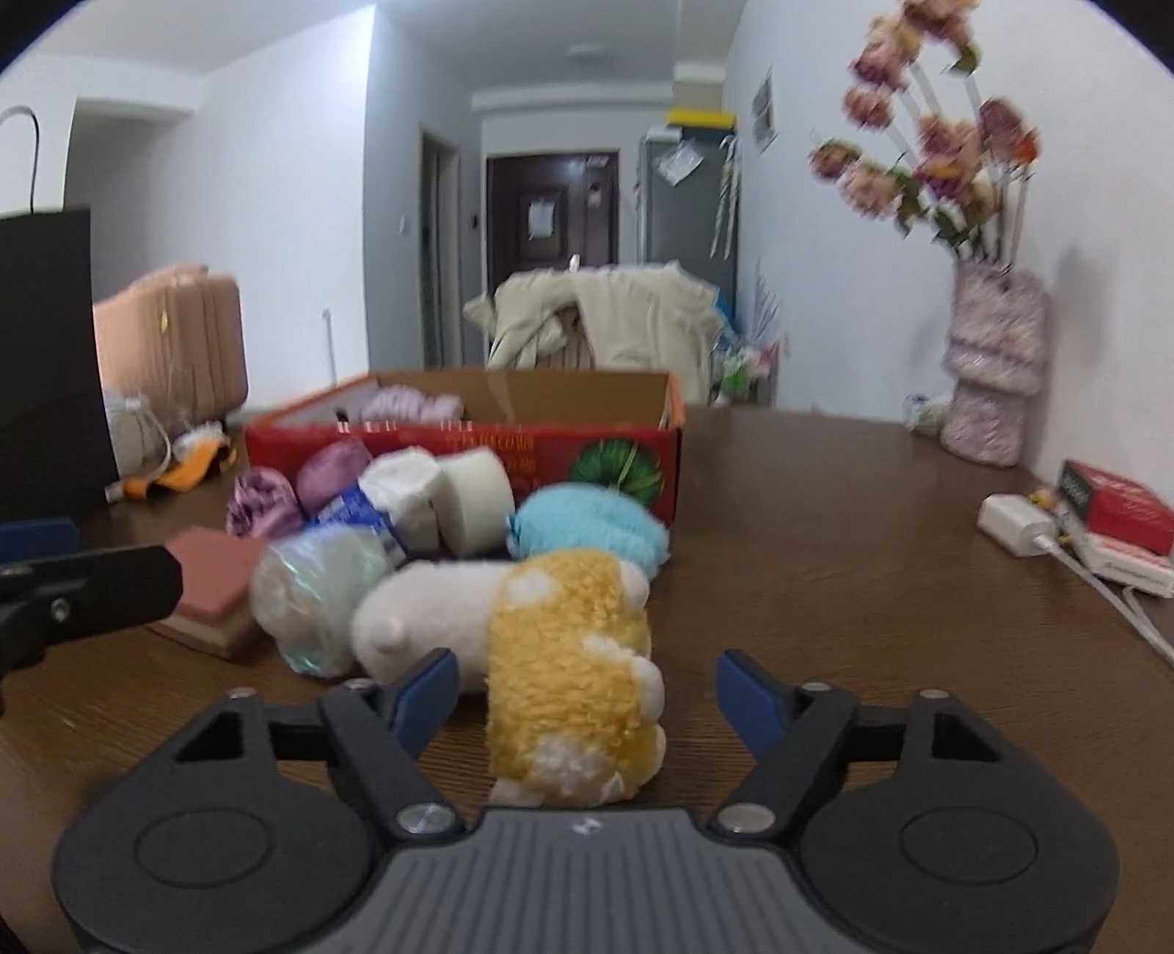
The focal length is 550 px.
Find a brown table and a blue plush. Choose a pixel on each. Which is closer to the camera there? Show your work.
Brown table: pixel (843, 528), depth: about 36.4 cm
Blue plush: pixel (587, 525), depth: about 28.5 cm
Comparison: 28.5 < 36.4
Closer to the camera: blue plush
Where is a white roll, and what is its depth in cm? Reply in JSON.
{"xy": [478, 499], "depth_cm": 29.4}
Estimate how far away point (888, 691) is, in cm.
21.0
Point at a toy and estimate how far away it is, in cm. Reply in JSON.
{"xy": [571, 660], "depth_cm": 15.8}
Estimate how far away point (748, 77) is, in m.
1.933
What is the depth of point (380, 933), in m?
0.037
